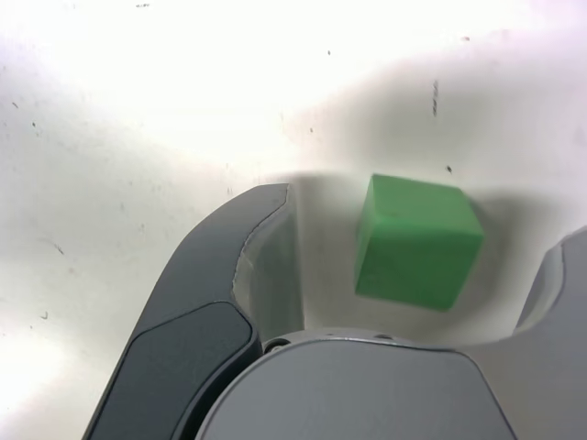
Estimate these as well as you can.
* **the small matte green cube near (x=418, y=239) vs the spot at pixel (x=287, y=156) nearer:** The small matte green cube near (x=418, y=239).
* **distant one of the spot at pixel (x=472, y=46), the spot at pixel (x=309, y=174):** The spot at pixel (x=309, y=174).
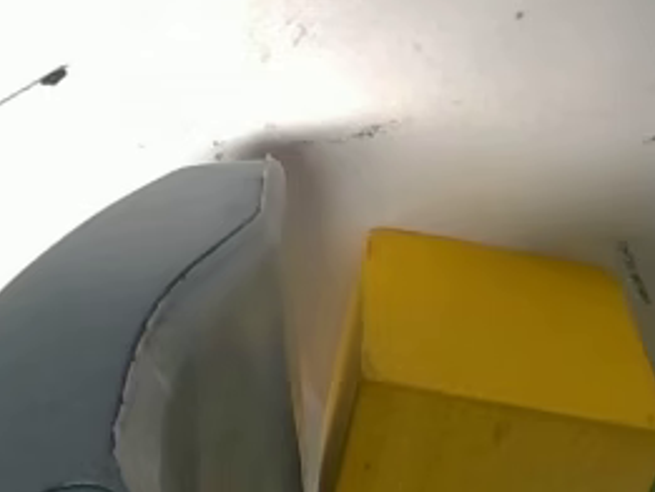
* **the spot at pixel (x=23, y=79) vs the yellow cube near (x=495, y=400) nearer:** The yellow cube near (x=495, y=400).
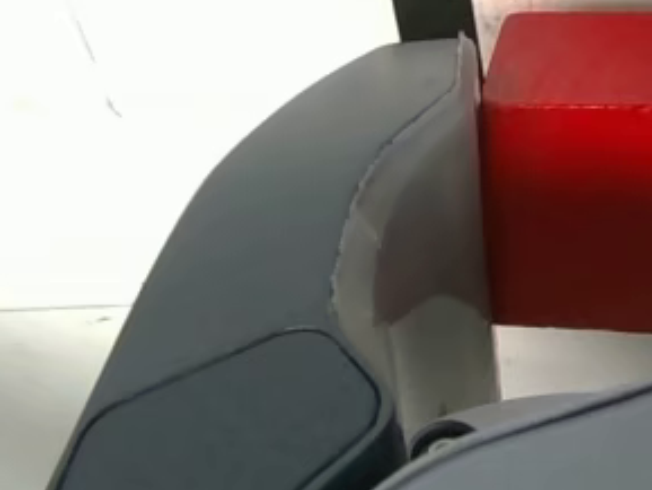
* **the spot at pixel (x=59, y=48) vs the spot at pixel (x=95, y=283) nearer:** The spot at pixel (x=59, y=48).
